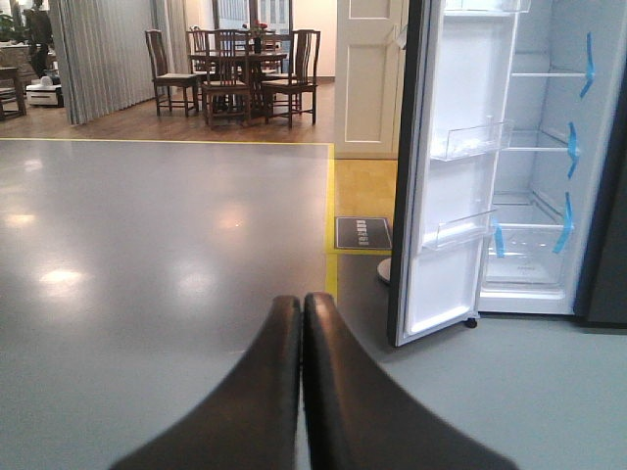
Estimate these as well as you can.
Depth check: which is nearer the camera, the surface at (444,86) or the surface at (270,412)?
the surface at (270,412)
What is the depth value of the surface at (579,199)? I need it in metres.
around 1.65 meters
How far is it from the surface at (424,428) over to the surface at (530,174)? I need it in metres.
around 2.18 meters
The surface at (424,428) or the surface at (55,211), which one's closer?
the surface at (424,428)
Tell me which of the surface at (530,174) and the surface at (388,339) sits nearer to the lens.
the surface at (388,339)
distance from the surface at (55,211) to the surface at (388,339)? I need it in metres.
around 2.16 meters
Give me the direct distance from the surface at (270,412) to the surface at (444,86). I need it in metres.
around 1.33 meters
